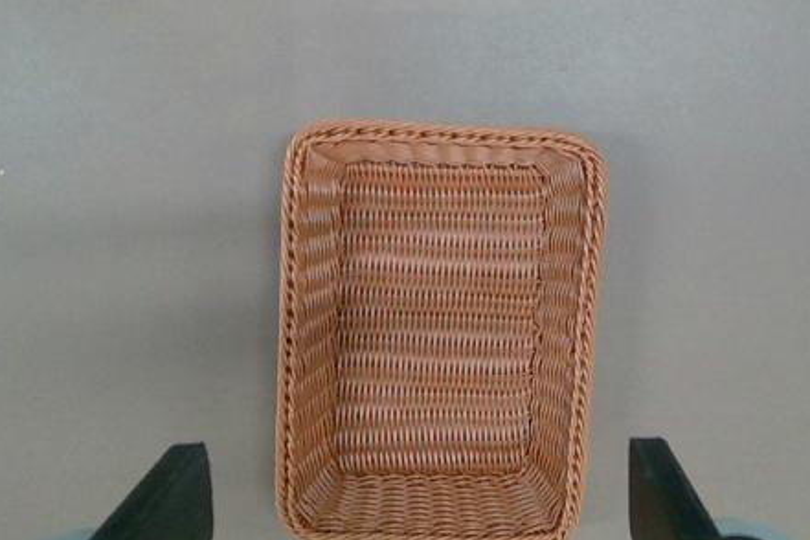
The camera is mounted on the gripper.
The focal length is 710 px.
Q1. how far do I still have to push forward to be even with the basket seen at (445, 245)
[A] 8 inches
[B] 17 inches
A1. B

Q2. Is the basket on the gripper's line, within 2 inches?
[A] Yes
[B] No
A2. A

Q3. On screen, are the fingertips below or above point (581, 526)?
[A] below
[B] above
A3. B

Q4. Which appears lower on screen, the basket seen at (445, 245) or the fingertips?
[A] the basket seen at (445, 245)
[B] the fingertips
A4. B

